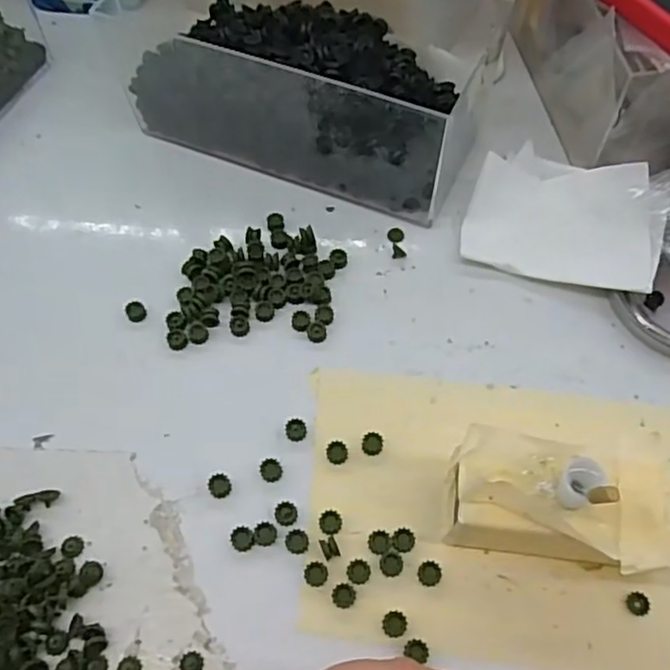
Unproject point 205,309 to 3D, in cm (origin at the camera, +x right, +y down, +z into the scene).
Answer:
(-5.9, -1.2, 29.7)

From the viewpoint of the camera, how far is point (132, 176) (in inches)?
13.71

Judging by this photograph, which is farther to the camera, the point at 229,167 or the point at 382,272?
the point at 229,167

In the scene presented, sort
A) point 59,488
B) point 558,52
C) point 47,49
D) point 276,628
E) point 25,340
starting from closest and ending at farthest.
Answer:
point 276,628
point 59,488
point 25,340
point 558,52
point 47,49

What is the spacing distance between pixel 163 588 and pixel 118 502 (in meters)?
0.040

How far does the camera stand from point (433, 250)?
31.6 centimetres

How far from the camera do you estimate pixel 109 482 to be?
10.30 inches

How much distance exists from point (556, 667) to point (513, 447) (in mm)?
79

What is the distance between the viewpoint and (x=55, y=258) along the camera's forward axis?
0.321 meters

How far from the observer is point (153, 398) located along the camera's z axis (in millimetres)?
281

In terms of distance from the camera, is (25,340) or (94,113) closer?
(25,340)

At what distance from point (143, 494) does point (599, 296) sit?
0.725ft

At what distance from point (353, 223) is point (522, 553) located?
176 mm

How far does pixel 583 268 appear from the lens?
299 millimetres

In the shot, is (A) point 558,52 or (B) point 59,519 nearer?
(B) point 59,519

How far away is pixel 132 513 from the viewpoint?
10.01 inches

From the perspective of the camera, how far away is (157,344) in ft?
0.965

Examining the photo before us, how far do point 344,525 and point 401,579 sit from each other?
0.097 feet

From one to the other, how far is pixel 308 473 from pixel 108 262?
0.147 metres

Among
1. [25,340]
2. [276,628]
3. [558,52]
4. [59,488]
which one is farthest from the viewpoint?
[558,52]

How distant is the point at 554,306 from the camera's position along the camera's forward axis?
0.298 meters

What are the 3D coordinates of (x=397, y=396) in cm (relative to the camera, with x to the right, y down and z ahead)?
(2.7, 2.7, 27.8)

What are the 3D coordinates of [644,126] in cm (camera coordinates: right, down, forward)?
(14.8, -10.0, 30.5)
